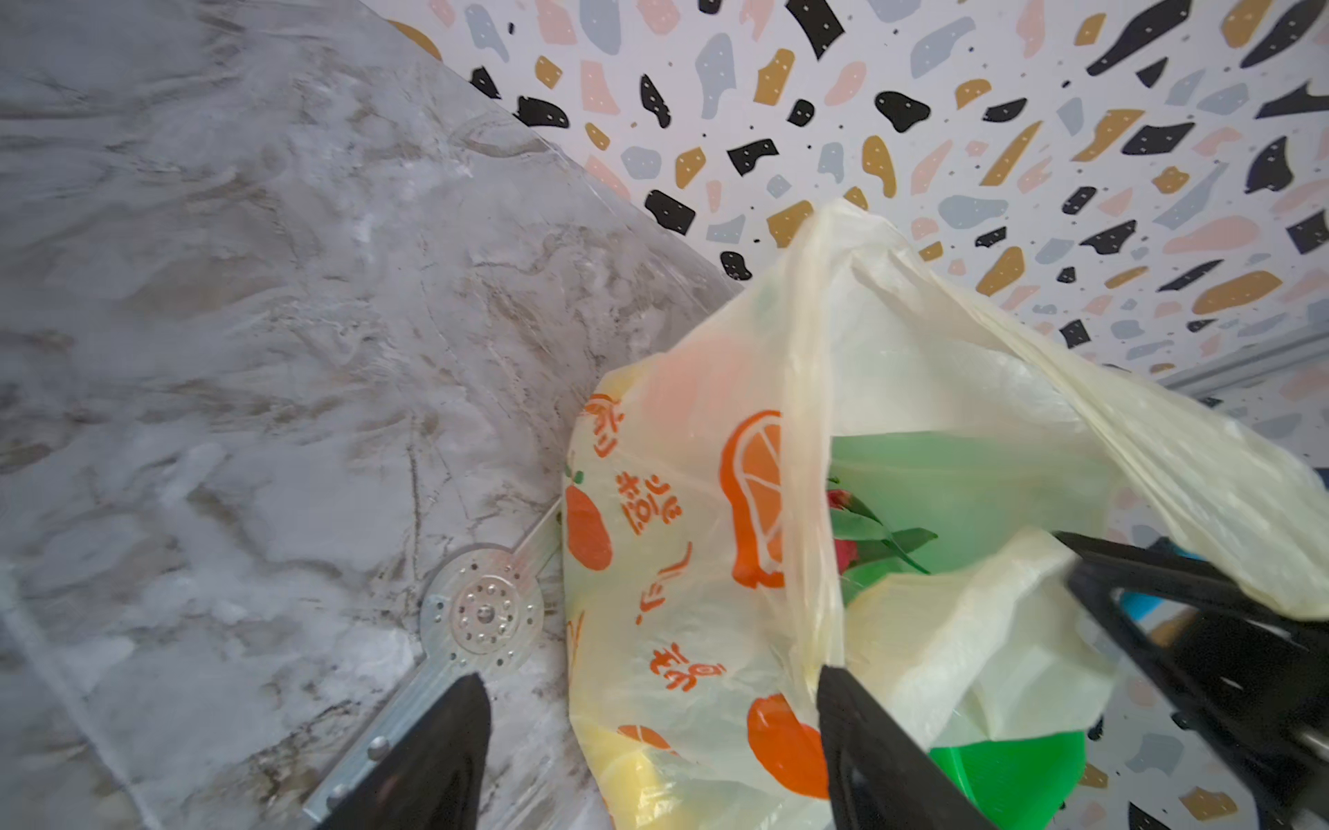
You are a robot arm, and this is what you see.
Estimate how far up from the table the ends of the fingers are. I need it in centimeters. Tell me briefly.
The fingertips are 19.5 cm off the table.
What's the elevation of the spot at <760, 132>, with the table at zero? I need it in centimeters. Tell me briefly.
Relative to the table, the height of the spot at <760, 132> is 11.4 cm.
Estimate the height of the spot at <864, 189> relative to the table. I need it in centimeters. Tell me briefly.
The spot at <864, 189> is 14.1 cm above the table.
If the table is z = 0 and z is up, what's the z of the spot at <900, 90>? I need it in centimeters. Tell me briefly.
Measured up from the table, the spot at <900, 90> is at 20.8 cm.
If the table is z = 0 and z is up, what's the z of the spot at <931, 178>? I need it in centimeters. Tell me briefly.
Measured up from the table, the spot at <931, 178> is at 18.6 cm.
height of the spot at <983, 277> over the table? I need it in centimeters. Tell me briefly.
The spot at <983, 277> is 16.5 cm above the table.
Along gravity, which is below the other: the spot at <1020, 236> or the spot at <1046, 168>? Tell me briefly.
The one that's lower is the spot at <1020, 236>.
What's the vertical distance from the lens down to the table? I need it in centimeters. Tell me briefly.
The camera is 28.3 cm above the table.
